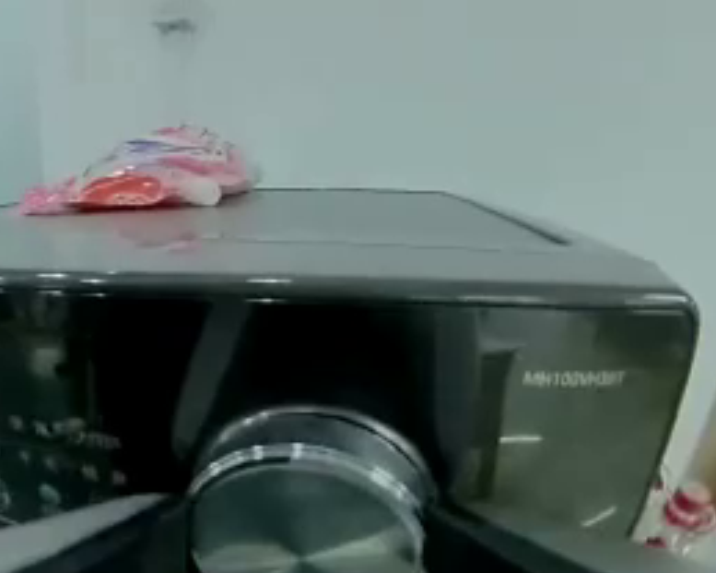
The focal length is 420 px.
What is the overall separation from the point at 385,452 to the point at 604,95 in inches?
35.68

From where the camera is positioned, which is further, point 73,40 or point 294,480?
point 73,40

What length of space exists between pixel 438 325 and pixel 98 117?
1.036 metres

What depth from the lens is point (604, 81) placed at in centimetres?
72.9

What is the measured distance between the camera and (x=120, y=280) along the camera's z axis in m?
0.096

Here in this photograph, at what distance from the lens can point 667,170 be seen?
761 millimetres

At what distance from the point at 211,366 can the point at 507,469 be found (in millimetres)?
80

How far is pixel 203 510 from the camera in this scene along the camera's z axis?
8.3 cm

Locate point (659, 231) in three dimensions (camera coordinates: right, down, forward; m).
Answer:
(0.640, -0.120, 0.794)

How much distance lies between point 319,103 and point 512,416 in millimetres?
805

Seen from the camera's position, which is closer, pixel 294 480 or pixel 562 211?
pixel 294 480

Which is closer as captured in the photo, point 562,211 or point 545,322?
point 545,322

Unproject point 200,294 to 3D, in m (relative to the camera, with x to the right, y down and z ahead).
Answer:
(-0.038, 0.002, 0.095)

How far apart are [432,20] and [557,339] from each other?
32.47 inches

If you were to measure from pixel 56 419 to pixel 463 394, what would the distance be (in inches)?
4.37

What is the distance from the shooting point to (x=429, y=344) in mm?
98

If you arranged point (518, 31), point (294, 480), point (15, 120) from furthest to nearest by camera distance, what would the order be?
point (15, 120) > point (518, 31) > point (294, 480)

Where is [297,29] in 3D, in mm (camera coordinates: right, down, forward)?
(-113, -514, 754)

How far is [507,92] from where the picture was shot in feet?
2.476

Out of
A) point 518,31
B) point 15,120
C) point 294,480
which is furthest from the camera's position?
point 15,120

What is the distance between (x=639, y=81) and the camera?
0.720 meters

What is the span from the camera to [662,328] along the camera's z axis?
98 millimetres

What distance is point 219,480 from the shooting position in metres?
0.082
